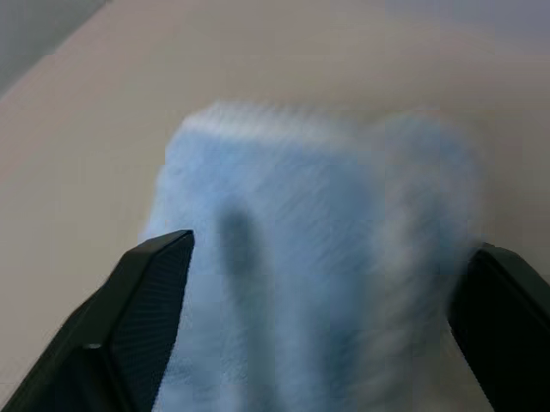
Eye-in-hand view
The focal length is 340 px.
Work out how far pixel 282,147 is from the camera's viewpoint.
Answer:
10.7 cm.
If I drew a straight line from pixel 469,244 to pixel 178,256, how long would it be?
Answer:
7.3 cm.
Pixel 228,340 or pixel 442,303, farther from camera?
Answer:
Pixel 228,340.
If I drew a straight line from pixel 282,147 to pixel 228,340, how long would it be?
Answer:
6.4 cm.
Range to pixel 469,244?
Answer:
8.3 cm.
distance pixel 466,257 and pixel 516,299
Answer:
1.7 cm.
